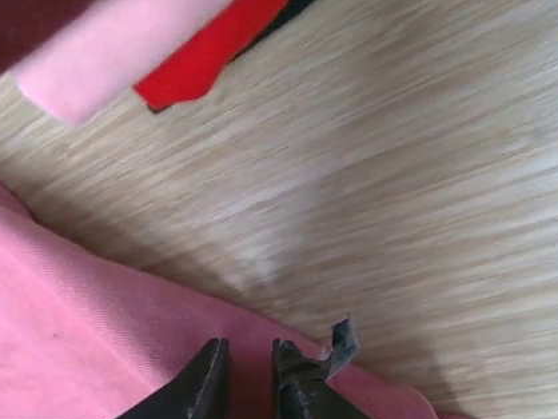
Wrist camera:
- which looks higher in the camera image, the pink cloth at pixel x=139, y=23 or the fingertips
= the pink cloth at pixel x=139, y=23
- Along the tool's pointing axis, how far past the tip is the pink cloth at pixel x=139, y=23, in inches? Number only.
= 0.3
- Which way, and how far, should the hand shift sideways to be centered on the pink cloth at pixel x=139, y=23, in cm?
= left: 1.7
